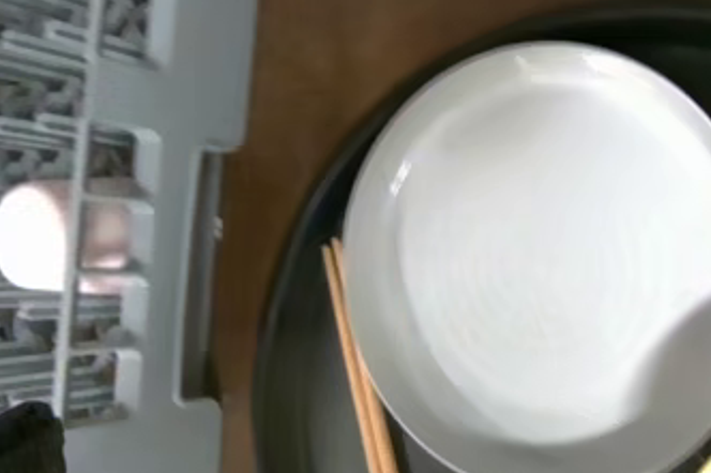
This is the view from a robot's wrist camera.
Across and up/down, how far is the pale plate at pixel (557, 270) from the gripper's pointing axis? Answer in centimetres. Right: 7.2 cm; down: 8.6 cm
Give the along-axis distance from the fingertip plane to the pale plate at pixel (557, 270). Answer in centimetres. About 18.5 cm
